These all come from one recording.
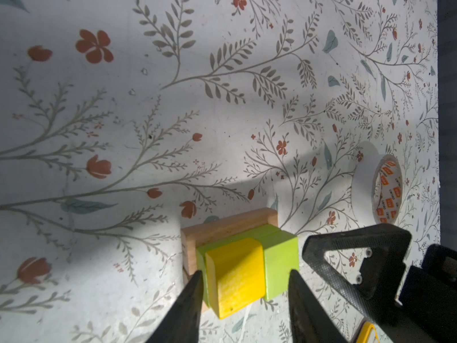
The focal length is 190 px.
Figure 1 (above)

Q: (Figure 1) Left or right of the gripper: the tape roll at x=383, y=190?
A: Right.
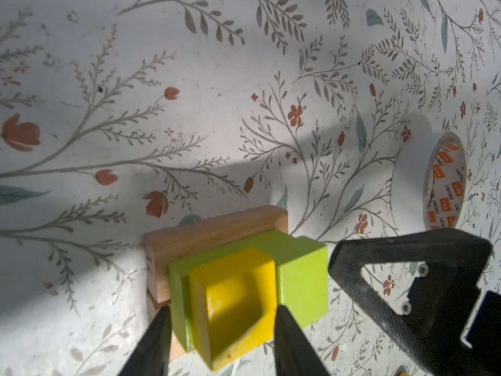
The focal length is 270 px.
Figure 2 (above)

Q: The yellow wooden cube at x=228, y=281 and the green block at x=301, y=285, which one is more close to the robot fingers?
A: The yellow wooden cube.
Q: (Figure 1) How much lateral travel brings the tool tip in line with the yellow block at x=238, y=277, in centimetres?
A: Left: 0.3 centimetres.
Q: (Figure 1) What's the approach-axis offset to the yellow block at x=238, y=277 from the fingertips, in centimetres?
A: 0.8 centimetres.
